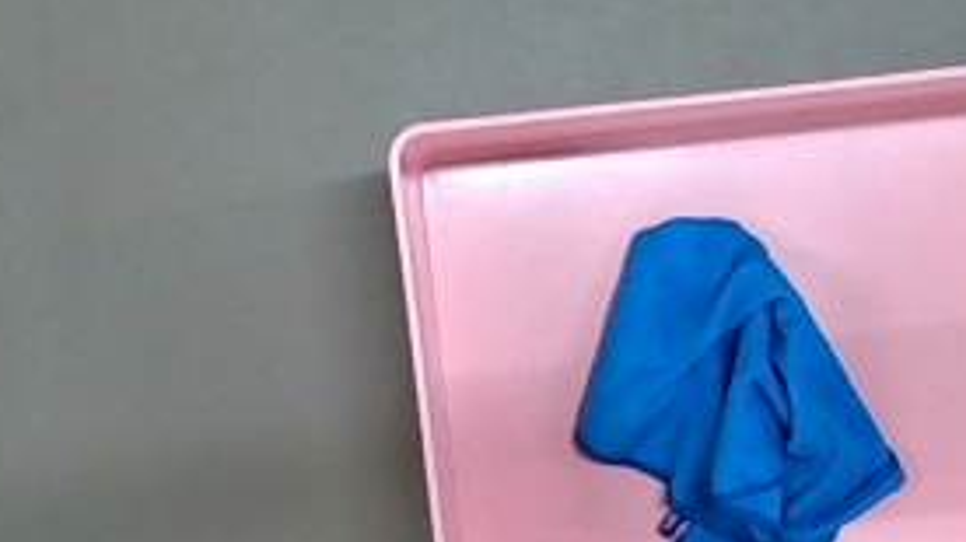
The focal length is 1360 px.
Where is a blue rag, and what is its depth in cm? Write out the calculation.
Pixel: (719, 393)
Edges: (620, 287), (833, 538)
Size in pixels = √((833 - 620)² + (538 - 287)²) = 329 px
Actual size ≈ 15.1 cm
Distance = focal length · actual size / size in pixels = 1360 · 15.1 / 329 = 62.4 cm
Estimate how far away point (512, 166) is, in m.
0.629
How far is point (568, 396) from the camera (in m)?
0.644
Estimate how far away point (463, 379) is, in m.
0.643
